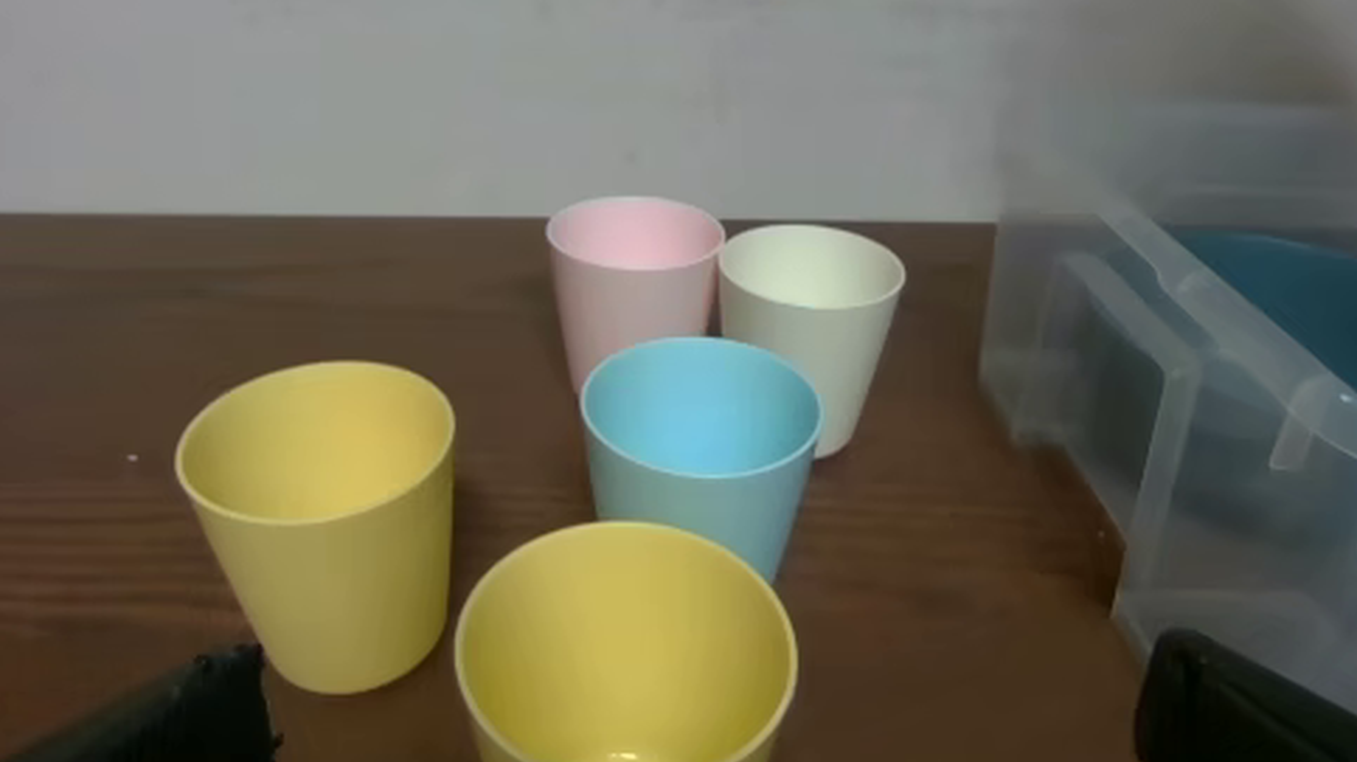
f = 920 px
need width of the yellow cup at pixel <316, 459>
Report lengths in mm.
66 mm, roughly.

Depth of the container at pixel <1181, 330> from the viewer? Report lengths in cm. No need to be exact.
Its depth is about 30 cm.

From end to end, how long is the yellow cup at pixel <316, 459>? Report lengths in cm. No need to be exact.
Roughly 10 cm.

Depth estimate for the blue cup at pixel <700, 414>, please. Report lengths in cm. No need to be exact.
Maybe 32 cm.

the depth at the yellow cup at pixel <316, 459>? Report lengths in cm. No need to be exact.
Estimated at 29 cm.

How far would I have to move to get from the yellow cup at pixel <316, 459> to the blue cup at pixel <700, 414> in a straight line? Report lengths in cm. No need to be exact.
About 13 cm, straight-line.

